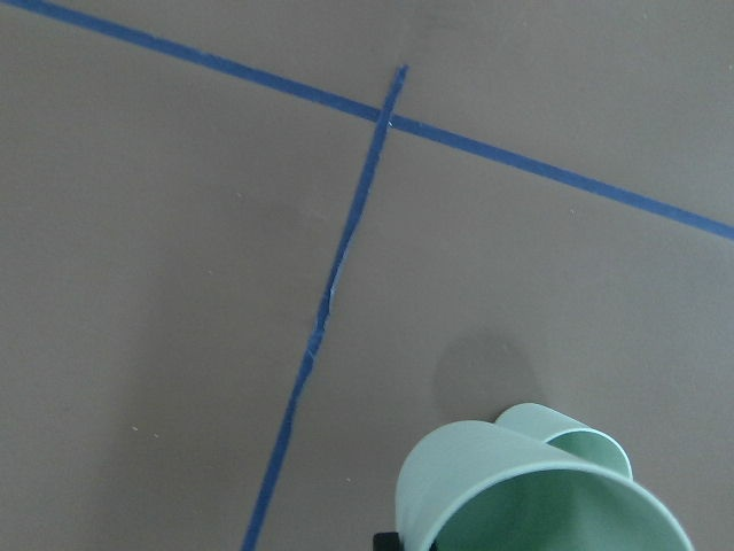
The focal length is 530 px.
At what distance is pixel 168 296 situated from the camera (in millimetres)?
377

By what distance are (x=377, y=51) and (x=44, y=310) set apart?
29.4 centimetres

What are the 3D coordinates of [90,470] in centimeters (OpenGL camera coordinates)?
(-19.8, -13.6, -38.0)

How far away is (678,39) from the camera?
39.4 centimetres

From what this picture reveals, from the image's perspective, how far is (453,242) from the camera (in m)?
0.39

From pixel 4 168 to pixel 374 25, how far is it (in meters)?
0.27

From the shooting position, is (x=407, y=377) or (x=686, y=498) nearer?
(x=407, y=377)

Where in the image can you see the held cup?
[516,494]

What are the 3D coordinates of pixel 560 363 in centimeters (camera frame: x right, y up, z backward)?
(14.6, -6.4, -40.6)

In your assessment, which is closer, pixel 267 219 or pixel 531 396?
pixel 267 219

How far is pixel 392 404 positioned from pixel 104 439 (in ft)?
0.68

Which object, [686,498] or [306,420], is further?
[686,498]

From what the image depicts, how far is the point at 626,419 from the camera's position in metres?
0.41

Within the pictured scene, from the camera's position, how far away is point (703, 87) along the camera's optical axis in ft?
1.31

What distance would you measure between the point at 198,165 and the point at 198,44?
82mm

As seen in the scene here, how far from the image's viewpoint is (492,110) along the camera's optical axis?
38.6 centimetres

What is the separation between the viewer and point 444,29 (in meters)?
0.38

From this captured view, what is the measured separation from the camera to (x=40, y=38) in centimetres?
35.5
